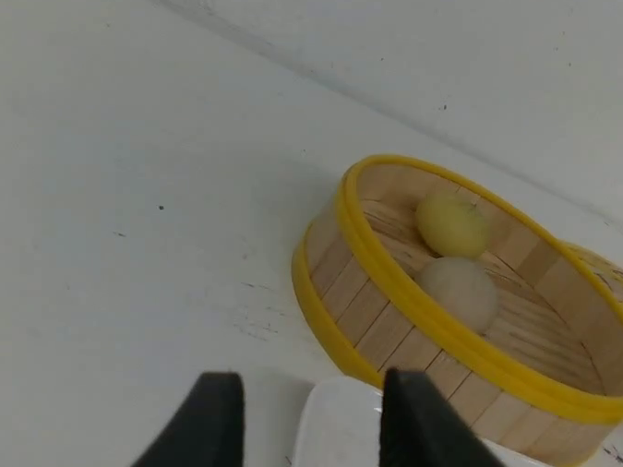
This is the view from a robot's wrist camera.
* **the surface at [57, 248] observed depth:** 42 centimeters
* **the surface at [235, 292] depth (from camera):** 47 centimeters
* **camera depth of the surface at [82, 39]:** 62 centimeters
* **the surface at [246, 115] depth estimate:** 67 centimeters
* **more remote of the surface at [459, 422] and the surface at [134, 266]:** The surface at [134, 266]
